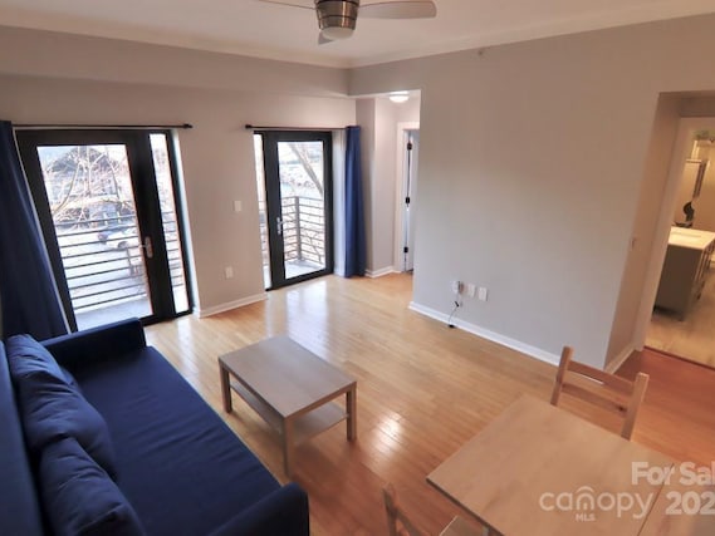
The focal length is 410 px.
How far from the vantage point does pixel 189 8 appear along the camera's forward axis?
2685 mm

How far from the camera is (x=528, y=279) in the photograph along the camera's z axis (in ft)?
12.0

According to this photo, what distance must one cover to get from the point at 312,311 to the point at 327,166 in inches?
80.3

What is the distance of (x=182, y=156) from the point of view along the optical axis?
4.11 meters

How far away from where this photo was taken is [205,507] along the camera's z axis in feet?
5.78

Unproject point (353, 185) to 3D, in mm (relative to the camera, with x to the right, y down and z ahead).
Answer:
(-49, -1094, 5438)

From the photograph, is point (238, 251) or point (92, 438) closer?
point (92, 438)

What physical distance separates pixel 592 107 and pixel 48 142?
4.30 metres

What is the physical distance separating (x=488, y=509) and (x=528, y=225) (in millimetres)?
2682

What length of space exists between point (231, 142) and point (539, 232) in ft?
10.5

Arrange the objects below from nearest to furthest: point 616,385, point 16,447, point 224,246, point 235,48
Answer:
1. point 16,447
2. point 616,385
3. point 235,48
4. point 224,246

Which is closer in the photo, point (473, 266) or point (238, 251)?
point (473, 266)

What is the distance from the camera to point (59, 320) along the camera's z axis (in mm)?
3490

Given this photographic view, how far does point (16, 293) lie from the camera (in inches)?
131

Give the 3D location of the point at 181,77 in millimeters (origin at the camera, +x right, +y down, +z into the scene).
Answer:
(-1521, -1652, 3572)

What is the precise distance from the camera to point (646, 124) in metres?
2.79

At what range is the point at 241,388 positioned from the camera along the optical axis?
117 inches

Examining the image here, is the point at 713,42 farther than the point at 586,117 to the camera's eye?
No

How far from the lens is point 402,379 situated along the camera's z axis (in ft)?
11.3

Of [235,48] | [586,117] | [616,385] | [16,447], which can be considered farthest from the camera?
[235,48]

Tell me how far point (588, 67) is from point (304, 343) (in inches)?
129

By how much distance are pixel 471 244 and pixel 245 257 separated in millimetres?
2573

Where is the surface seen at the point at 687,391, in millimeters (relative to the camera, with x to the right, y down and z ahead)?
(2626, 979, 3261)
